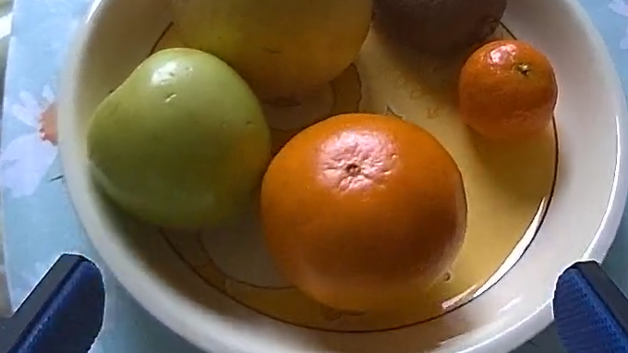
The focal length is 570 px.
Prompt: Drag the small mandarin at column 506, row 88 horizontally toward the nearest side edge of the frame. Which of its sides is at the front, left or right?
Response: right

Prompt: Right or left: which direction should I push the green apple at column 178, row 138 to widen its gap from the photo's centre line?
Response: left

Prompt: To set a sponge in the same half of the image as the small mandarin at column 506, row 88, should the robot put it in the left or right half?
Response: right

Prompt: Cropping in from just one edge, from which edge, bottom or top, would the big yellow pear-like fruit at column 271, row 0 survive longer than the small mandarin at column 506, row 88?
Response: bottom

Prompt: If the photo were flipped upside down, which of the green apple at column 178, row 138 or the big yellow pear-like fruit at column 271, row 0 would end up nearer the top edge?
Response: the green apple

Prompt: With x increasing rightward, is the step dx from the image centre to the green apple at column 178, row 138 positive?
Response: no

